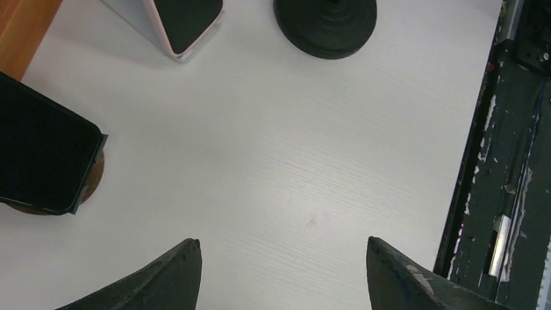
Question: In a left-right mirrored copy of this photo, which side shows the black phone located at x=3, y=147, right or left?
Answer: right

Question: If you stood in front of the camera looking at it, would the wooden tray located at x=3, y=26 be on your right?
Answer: yes

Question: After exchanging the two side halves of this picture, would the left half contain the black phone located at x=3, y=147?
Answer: no

